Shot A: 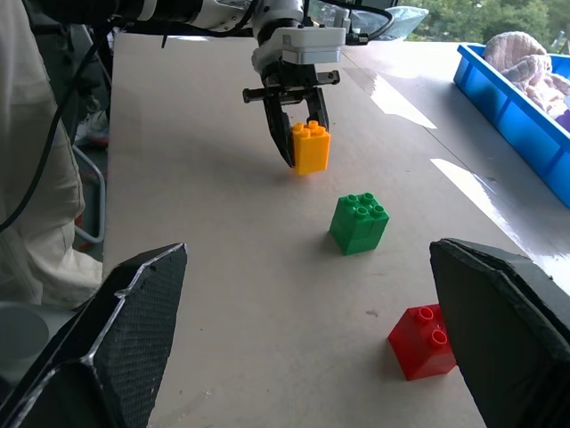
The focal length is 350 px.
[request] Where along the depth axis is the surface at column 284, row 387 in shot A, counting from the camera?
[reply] 204 millimeters
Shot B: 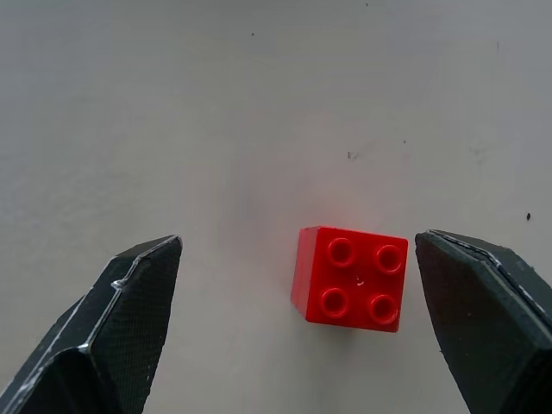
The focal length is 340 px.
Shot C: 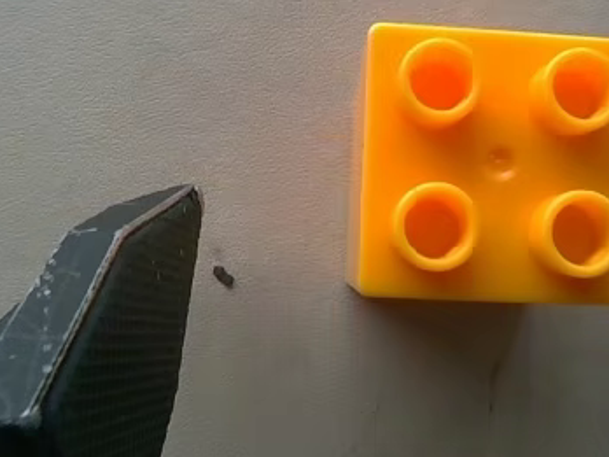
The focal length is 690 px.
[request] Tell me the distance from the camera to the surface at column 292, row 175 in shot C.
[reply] 117 millimeters
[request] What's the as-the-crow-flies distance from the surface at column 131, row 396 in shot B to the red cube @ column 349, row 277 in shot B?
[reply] 68 millimeters
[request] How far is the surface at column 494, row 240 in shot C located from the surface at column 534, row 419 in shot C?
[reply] 41 millimeters
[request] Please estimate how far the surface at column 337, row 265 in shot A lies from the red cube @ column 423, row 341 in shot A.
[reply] 91 millimeters
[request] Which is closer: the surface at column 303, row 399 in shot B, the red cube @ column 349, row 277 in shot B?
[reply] The red cube @ column 349, row 277 in shot B
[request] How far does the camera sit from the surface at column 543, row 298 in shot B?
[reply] 61 millimeters
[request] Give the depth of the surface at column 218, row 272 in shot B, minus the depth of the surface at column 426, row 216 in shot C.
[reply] 43 millimeters
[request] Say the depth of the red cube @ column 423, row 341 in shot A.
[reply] 198 millimeters
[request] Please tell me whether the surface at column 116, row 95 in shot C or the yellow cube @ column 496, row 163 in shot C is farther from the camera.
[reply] The surface at column 116, row 95 in shot C
